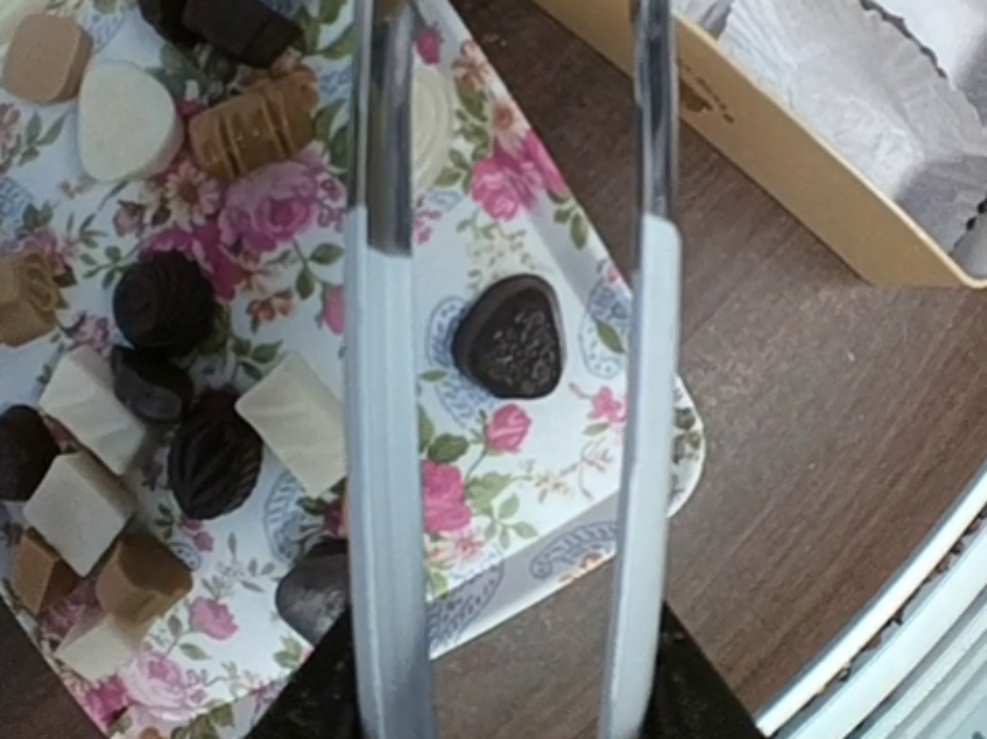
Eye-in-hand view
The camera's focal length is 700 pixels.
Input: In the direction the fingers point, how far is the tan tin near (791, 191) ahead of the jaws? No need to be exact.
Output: Approx. 0.11m.
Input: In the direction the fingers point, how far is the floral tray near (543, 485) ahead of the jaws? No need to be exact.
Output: Approx. 0.09m.
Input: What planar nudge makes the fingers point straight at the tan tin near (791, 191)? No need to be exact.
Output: Move the gripper 0.08m to the right and 0.03m up.
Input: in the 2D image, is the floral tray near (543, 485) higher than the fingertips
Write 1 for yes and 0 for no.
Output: 1.
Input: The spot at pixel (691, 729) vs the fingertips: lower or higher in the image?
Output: The spot at pixel (691, 729) is lower in the image.
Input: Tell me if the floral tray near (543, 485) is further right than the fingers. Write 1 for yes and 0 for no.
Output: 1
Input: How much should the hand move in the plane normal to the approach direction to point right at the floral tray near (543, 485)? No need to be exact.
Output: To line the gripper up with the floral tray near (543, 485) in its own frame, it should move 0.01m to the right and 0.05m down.
